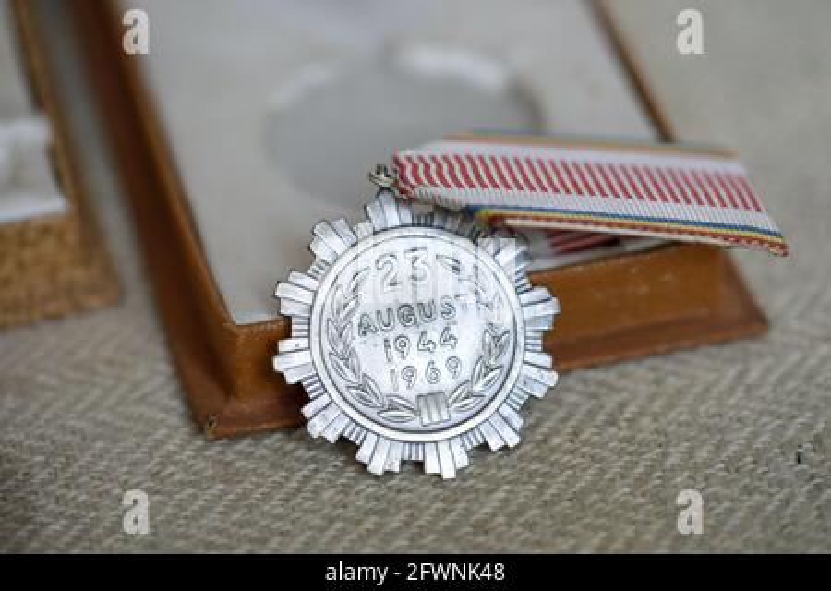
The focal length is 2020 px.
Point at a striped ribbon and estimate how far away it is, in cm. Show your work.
Pixel: (593, 187)
Edges: (394, 165), (767, 213)
Size in the image = sqrt((767 - 394)**2 + (213 - 165)**2) = 376 px
Real size ~ 4.9 cm
Distance from the camera = focal length * real size / size in the image = 2020 * 4.9 / 376 = 26.3 cm
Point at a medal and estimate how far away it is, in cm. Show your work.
Pixel: (414, 337)
Edges: (311, 248), (521, 422)
Size in the image = sqrt((521 - 311)**2 + (422 - 248)**2) = 273 px
Real size ~ 3.5 cm
Distance from the camera = focal length * real size / size in the image = 2020 * 3.5 / 273 = 25.9 cm
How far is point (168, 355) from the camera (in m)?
0.281
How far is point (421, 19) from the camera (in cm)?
32.2
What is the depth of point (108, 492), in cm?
25.9
